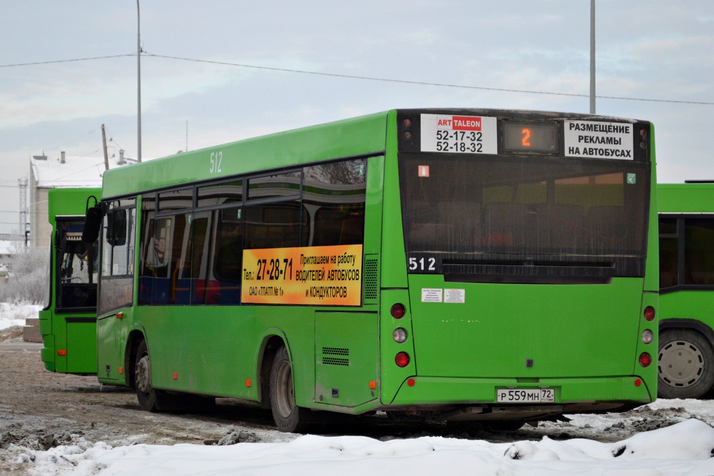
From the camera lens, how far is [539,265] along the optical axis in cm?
1020

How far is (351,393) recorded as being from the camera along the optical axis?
10336 mm

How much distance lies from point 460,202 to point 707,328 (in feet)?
22.6

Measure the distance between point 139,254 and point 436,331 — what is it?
6.30 metres

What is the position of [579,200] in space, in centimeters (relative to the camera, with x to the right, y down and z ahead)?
(194, -33, 1030)

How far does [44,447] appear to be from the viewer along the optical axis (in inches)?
380

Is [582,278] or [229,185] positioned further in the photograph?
[229,185]

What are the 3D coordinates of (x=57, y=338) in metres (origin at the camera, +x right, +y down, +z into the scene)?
(-4.81, 1.61, 18.92)

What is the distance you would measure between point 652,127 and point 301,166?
3.30 metres

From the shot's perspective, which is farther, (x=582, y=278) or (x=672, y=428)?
(x=582, y=278)

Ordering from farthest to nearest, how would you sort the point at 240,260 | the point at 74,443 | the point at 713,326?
the point at 713,326, the point at 240,260, the point at 74,443

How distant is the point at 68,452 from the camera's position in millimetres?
9047

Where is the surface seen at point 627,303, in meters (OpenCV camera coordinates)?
(2.42, 0.59, 10.55)

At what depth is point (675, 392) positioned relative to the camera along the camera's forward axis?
1548 cm

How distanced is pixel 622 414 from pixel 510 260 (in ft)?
14.7

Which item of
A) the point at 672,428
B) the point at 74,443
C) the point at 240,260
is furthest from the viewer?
the point at 240,260

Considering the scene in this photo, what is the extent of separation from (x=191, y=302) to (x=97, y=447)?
466 centimetres

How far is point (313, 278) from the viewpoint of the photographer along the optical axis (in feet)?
36.1

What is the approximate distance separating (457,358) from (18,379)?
13.7m

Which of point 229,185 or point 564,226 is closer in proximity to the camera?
point 564,226

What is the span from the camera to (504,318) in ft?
33.3

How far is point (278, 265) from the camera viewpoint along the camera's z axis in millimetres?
11695

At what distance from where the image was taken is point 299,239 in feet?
37.0
